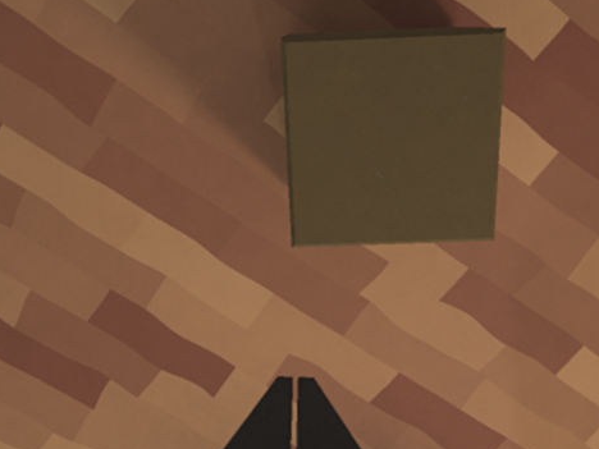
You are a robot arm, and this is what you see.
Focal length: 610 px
The block at pixel [393, 134] appears at a camera distance of 6.3 inches.
Out of point [369, 28] and point [177, 312], closest to the camera is point [369, 28].
The depth of point [355, 383] is 9.8 inches.
From the look of it, point [321, 193] is 6.5 inches from the camera.
The range from the camera to point [219, 91] is 8.4 inches.
The scene depth at point [233, 32] is 8.2 inches.
The camera sees point [403, 275] at a depth of 9.2 inches.
